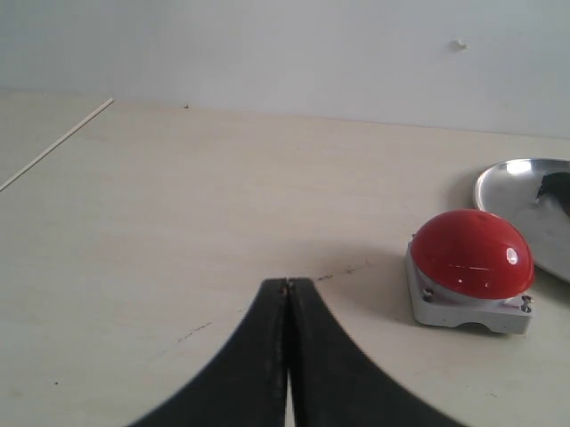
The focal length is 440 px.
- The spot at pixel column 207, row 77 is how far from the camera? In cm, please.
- 68.1 centimeters.
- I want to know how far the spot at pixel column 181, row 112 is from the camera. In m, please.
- 0.698 meters.
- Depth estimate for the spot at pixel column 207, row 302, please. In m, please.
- 0.365 meters.
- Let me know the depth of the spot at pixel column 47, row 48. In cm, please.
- 69.0 centimeters.
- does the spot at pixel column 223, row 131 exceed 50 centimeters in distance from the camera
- Yes.
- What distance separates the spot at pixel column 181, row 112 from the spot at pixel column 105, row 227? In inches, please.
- 11.9 inches.
